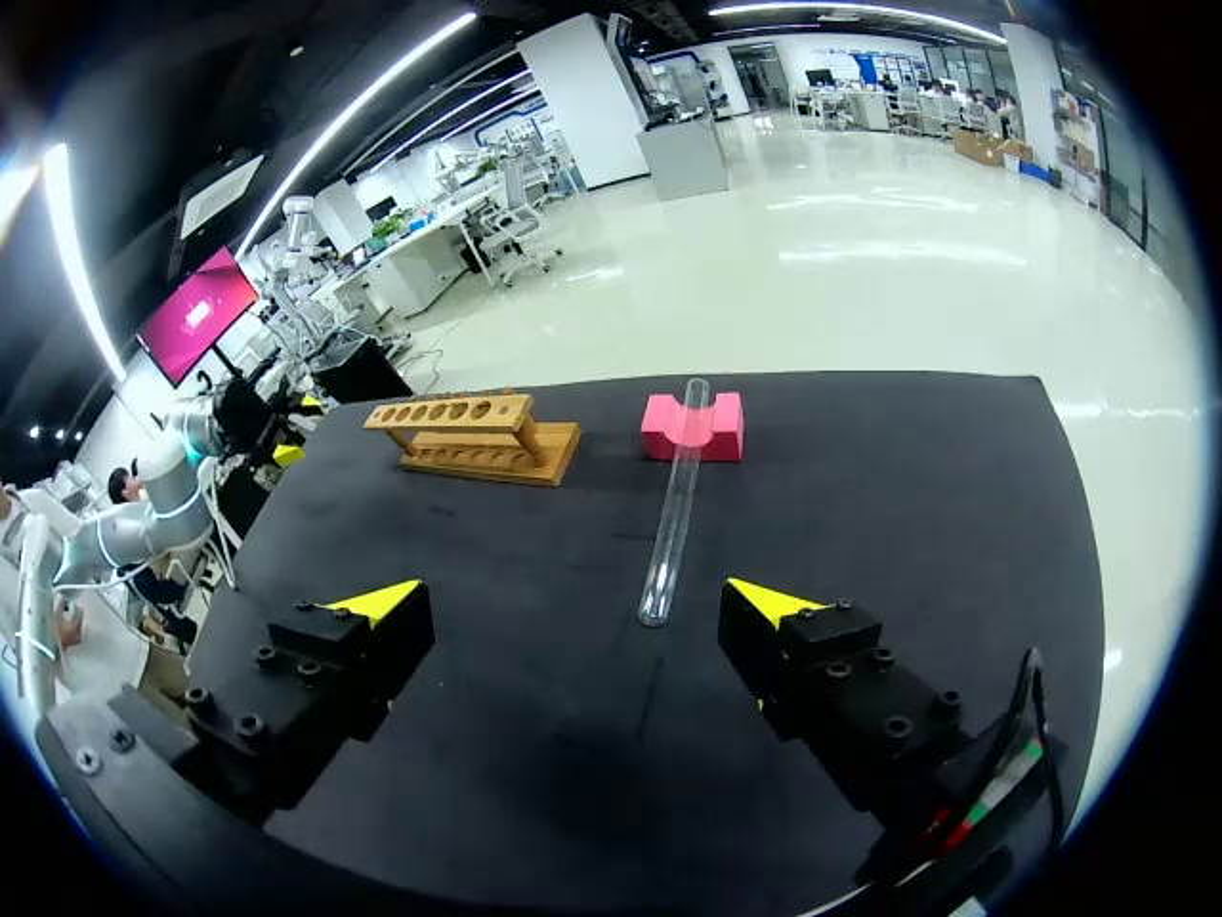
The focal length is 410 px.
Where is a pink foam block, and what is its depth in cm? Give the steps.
Position in the image: (715, 434)
Edges: (642, 426), (743, 426)
Size in the image = 743 − 642 = 101 px
Physical size ≈ 8.0 cm
Depth = focal length × physical size / size in the image = 410 × 8.0 / 101 = 32.5 cm
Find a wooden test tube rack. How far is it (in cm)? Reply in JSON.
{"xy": [499, 449], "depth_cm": 41.2}
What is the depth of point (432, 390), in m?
2.38
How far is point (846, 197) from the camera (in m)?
2.28
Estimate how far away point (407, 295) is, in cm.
350.8
